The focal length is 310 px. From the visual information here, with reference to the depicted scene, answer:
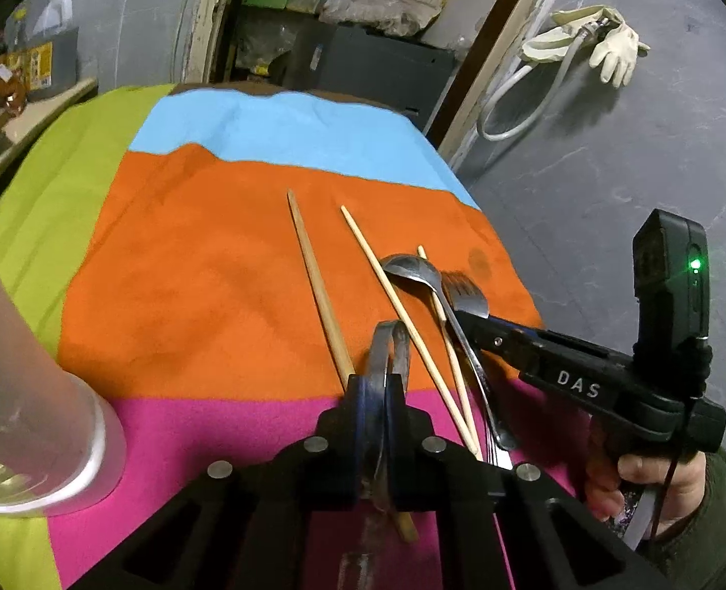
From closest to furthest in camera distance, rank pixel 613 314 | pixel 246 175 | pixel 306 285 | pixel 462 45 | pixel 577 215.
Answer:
pixel 306 285 < pixel 246 175 < pixel 613 314 < pixel 577 215 < pixel 462 45

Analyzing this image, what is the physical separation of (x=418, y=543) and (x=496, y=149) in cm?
96.8

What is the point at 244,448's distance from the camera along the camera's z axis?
0.112m

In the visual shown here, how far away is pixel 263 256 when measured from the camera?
177 millimetres

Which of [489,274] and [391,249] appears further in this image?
[489,274]

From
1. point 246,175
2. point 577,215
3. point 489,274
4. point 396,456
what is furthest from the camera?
point 577,215

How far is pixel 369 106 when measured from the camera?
0.370 m

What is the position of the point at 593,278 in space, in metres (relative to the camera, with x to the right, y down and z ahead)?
(0.531, -0.042, 0.570)

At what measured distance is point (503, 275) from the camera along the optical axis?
0.247 metres

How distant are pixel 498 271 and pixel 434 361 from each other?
123 mm

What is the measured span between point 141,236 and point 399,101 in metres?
1.119

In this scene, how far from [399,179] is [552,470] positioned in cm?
27.0

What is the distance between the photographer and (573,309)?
624 mm

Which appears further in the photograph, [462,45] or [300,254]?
[462,45]

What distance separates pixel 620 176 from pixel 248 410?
776 millimetres

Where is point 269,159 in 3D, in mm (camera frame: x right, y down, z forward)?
(-80, -116, 237)

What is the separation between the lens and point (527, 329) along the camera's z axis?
17.2 cm

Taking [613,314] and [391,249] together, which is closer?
[391,249]

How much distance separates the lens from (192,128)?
219 mm

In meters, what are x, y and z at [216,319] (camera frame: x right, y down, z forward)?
(-0.074, 0.012, 0.144)

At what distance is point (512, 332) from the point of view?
151 mm

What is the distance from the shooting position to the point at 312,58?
858 mm

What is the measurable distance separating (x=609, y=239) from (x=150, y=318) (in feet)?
2.551
